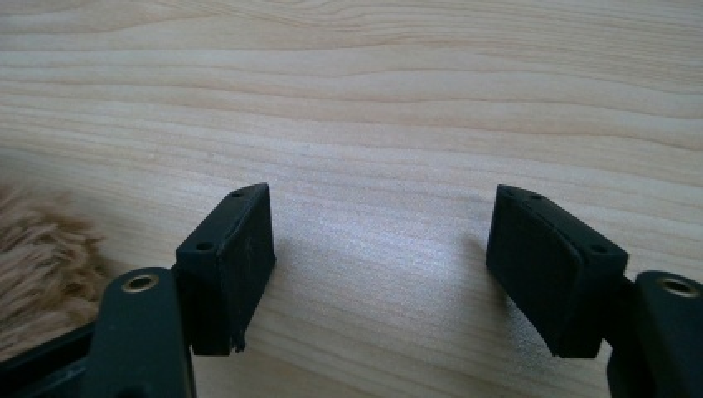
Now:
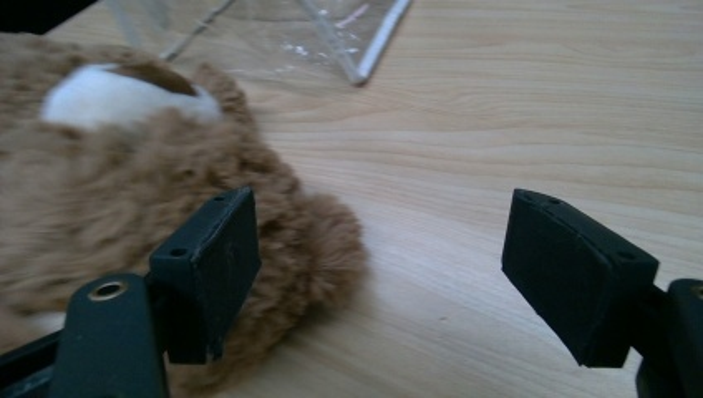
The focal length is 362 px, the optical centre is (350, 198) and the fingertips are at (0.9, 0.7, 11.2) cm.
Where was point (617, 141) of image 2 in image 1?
[527, 66]
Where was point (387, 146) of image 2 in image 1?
[191, 76]
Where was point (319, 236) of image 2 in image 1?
out of view
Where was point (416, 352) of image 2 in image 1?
out of view
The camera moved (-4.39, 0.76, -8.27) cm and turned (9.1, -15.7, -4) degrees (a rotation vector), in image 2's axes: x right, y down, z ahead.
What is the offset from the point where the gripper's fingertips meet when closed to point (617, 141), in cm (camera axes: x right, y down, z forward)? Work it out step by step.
Same point in image 1: (527, 66)
Lens distortion: small
Corrected for the turn = (527, 66) rotated by (-9.1, 15.7, 4) degrees = (669, 127)
Disparity in x = 669 - 617 = 52 px
Pixels from centre = 669 - 350 = 319 px
Depth = (focal length * move right - pixels from centre * move ahead) / disparity = (362 * (-4.39) - 319 * (-8.27)) / 52 = (-1589.18 - (-2638.13)) / 52 = 1048.95 / 52 = 20.2 cm
Right of the camera ~ 15.1 cm
Down from the camera ~ -3.2 cm
From the fingertips = (right, down, depth) - fingertips = (15.1, -3.2, 20.2) - (0.9, 0.7, 11.2) = (14.2, -3.9, 9.0) cm
Between the fingers? no
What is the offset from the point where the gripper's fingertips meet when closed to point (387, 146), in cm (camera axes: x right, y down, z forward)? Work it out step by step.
Same point in image 1: (191, 76)
Lens distortion: small
Corrected for the turn = (191, 76) rotated by (-9.1, 15.7, 4) degrees = (309, 138)
Disparity in x = 309 - 387 = -78 px
Pixels from centre = 309 - 350 = -41 px
Depth = (focal length * move right - pixels from centre * move ahead) / disparity = (362 * (-4.39) - (-41) * (-8.27)) / (-78) = (-1589.18 - 339.07) / (-78) = -1928.25 / (-78) = 24.7 cm
Right of the camera = (x - centre x) * depth / focal length = (387 - 350) * 24.7 / 362 = 2.5 cm
Down from the camera = (y - centre y) * depth / focal length = (146 - 198) * 24.7 / 362 = -3.5 cm
From the fingertips = (right, down, depth) - fingertips = (2.5, -3.5, 24.7) - (0.9, 0.7, 11.2) = (1.6, -4.2, 13.5) cm
Between the fingers? no
